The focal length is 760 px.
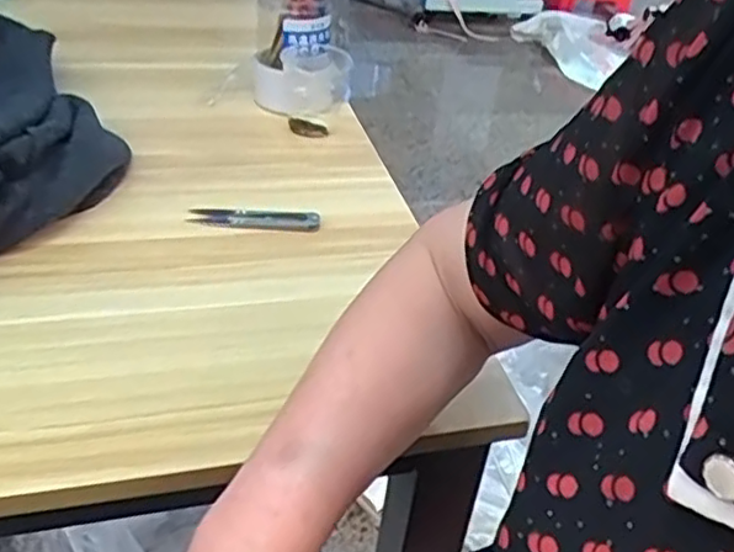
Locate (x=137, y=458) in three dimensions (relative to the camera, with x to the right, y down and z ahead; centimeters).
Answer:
(-12.2, 9.8, 40.4)

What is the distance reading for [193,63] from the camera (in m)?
0.85

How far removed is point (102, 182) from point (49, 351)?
7.20 inches

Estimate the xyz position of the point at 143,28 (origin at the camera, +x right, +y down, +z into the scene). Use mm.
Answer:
(-261, -288, 898)

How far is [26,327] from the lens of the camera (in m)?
0.48

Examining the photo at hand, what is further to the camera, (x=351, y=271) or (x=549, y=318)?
(x=351, y=271)

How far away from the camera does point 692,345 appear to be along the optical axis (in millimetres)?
211

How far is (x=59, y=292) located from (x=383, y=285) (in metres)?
0.25

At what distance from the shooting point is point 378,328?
14.18 inches

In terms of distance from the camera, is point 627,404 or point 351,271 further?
point 351,271

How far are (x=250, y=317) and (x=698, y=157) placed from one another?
1.130ft

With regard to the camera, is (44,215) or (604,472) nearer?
(604,472)

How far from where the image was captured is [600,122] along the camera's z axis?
276 mm

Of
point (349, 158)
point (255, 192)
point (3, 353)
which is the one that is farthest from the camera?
point (349, 158)

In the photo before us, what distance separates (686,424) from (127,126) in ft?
2.03

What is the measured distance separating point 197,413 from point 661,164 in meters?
0.30

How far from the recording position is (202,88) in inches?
31.07

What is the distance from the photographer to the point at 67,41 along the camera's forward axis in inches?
33.22

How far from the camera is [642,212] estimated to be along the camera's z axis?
24.2 cm

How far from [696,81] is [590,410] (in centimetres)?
10.4

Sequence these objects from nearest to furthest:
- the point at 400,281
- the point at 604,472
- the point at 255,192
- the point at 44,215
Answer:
the point at 604,472 < the point at 400,281 < the point at 44,215 < the point at 255,192

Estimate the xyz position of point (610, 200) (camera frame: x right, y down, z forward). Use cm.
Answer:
(8.5, -2.6, 26.2)

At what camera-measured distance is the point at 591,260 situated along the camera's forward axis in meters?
0.28
